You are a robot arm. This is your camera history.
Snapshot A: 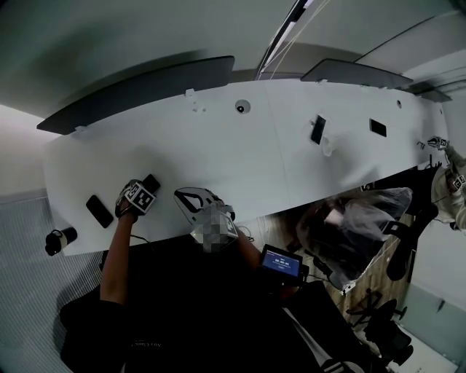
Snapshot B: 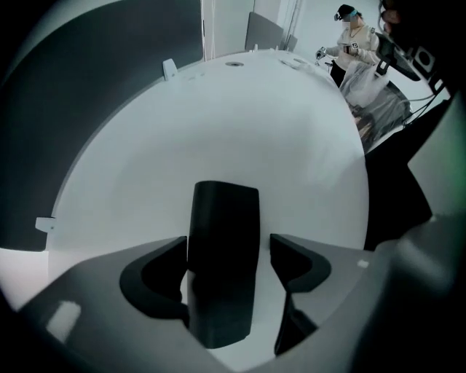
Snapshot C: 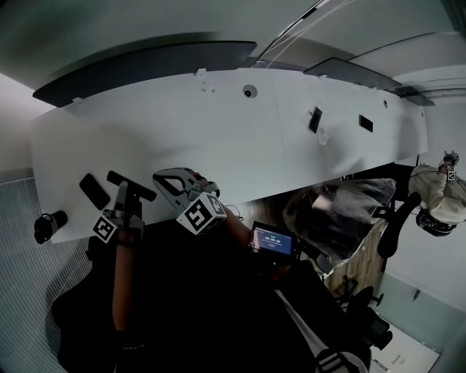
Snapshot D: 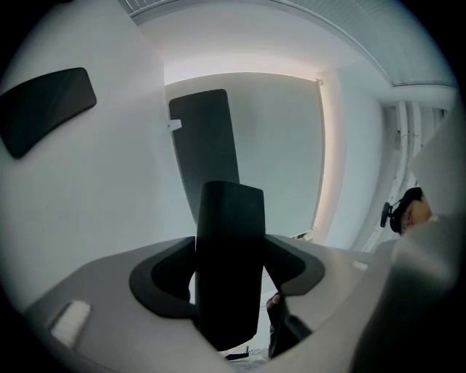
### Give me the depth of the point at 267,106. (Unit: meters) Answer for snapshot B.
0.145 m, roughly.

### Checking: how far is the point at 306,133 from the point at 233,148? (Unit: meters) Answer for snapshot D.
About 0.535 m.

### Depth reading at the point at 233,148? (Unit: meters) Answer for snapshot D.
Maybe 0.422 m.

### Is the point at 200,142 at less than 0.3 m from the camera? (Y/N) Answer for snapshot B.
Y

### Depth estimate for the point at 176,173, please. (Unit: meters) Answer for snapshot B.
It's 0.106 m away.

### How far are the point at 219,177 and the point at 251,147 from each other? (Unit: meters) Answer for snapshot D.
Roughly 0.276 m.

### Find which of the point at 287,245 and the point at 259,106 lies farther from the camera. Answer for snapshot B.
The farther one is the point at 259,106.

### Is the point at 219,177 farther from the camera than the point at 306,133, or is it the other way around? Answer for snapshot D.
It's the point at 306,133.

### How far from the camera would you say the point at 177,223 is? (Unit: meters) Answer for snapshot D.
I'd estimate 0.361 m.

